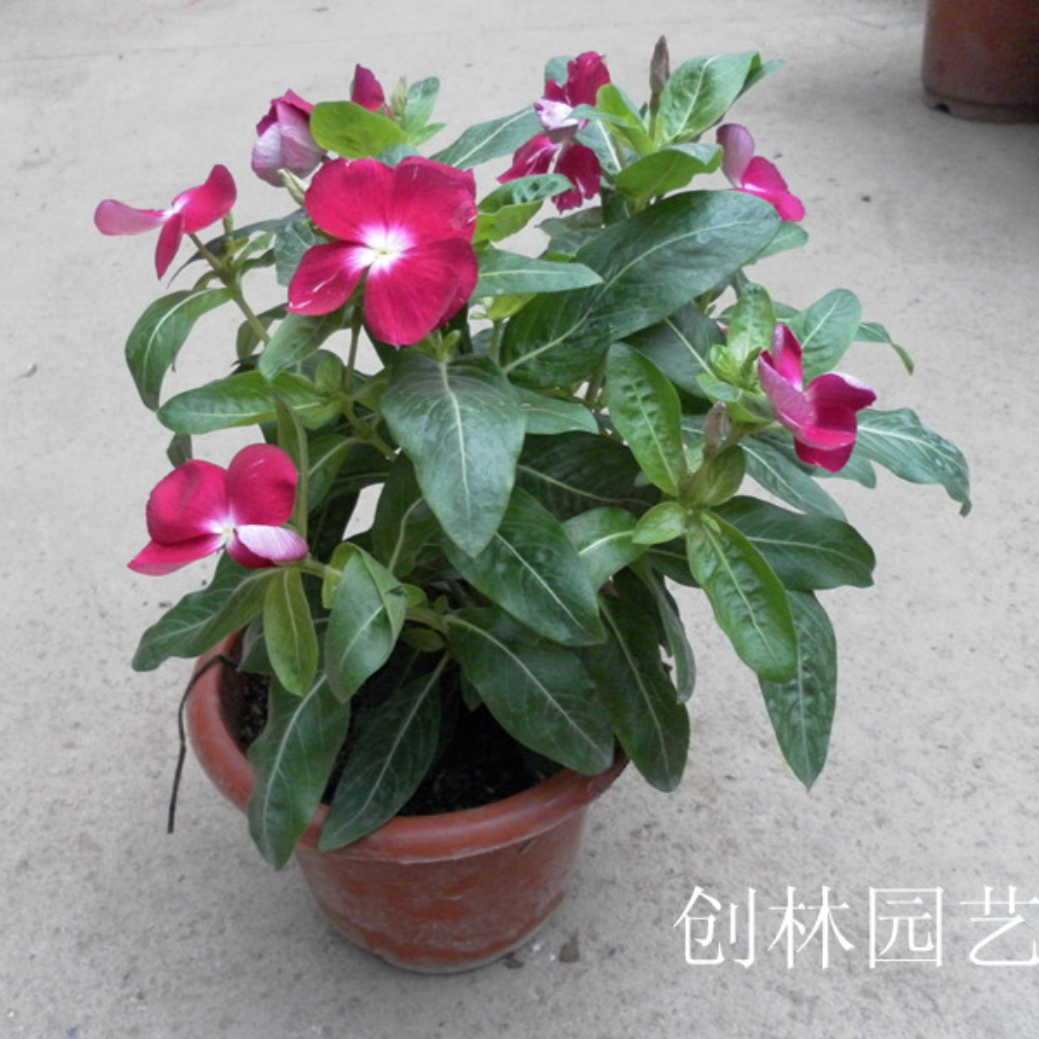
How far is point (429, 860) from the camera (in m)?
0.392
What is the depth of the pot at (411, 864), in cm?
45.2
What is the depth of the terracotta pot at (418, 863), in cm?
45.2
